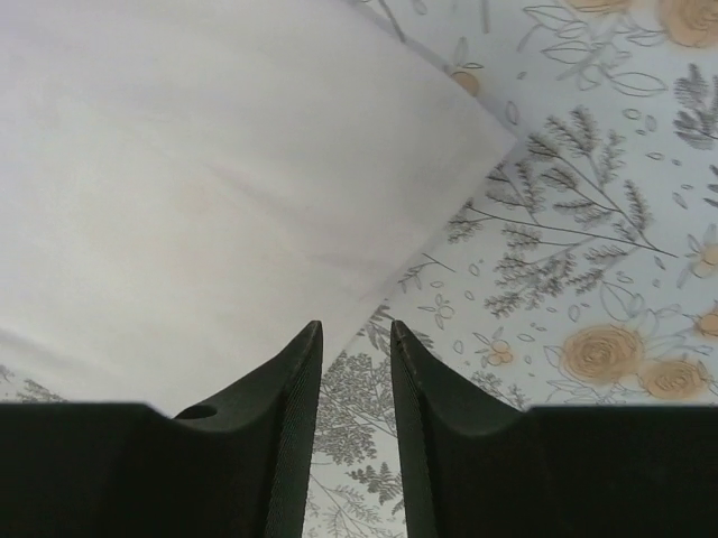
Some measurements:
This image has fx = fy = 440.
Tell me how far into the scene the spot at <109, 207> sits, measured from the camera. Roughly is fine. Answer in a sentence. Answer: It's roughly 10 inches from the lens.
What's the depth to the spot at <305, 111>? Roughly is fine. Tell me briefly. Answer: Maybe 8 inches.
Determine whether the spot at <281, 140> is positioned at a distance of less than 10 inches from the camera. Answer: Yes.
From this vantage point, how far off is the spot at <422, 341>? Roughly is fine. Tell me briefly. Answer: Roughly 10 inches.
